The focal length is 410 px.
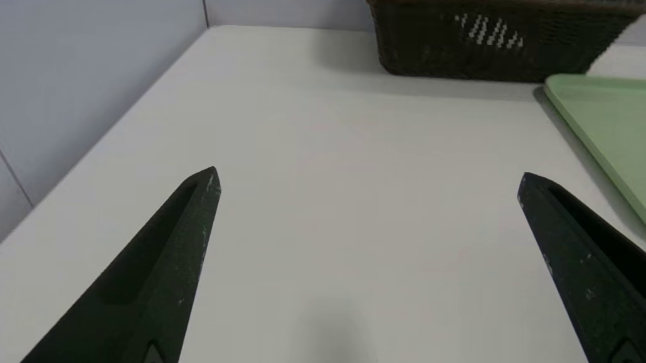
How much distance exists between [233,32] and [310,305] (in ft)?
1.557

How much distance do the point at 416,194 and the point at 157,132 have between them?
9.24 inches

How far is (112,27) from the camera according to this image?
392 mm

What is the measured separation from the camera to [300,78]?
0.464m

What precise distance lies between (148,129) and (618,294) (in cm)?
37.3

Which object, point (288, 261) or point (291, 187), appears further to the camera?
point (291, 187)

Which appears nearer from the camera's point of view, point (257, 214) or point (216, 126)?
point (257, 214)

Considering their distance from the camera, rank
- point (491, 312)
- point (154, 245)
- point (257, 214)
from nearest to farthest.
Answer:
point (154, 245) < point (491, 312) < point (257, 214)

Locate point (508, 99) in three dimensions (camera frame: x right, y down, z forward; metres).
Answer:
(0.199, -0.088, 0.428)

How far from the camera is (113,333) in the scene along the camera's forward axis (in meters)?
0.067

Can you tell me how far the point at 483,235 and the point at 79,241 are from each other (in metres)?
0.264

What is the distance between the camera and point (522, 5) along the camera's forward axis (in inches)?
14.83

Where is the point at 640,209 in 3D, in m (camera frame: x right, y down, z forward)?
(0.226, 0.020, 0.277)

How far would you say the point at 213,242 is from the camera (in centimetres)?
26.1

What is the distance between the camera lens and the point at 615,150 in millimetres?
345

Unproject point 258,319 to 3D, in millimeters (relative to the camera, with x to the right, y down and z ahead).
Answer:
(-34, 74, 217)

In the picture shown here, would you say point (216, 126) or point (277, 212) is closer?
point (277, 212)

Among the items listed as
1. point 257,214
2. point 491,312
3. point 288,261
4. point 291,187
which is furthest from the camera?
point 291,187

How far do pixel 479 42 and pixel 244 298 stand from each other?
1.170ft

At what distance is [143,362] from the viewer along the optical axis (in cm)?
7.0

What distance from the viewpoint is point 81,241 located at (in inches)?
10.29

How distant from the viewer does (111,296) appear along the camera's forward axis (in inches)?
2.95

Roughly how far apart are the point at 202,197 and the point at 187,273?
0.022 metres
